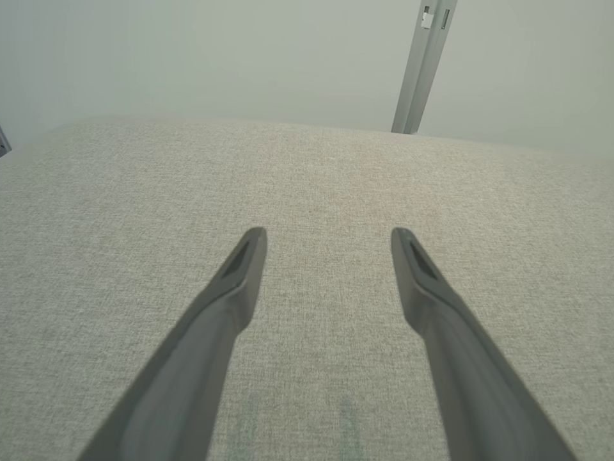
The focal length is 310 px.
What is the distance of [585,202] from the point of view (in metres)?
0.300

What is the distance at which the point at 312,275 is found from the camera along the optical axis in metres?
0.209

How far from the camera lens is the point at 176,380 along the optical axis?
0.208 ft

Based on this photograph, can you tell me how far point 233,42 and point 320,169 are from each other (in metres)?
0.450

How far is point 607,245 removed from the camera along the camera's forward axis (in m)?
0.251

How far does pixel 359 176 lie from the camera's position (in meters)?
0.301

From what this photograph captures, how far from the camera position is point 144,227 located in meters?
0.232

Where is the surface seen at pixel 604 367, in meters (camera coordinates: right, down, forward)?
(0.177, 0.082, 0.175)

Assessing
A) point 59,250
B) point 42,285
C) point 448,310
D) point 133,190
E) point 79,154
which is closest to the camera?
point 448,310

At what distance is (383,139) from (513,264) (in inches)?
8.84

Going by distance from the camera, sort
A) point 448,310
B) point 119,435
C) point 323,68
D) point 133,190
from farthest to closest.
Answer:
point 323,68 → point 133,190 → point 448,310 → point 119,435

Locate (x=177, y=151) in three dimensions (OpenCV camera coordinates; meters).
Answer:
(-0.130, -0.080, 0.319)

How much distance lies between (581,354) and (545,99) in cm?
70.2

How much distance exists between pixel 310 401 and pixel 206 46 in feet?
2.158

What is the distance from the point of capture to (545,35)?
0.575m

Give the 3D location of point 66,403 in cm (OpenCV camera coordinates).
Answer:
(-11.5, 8.2, 15.0)

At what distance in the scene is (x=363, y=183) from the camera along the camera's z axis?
29.3 cm

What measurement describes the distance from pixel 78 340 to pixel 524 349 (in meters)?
0.252

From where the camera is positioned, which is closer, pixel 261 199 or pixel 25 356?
pixel 25 356

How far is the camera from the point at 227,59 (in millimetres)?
617

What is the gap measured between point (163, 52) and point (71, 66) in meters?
0.196

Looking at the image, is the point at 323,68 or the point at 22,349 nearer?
the point at 22,349
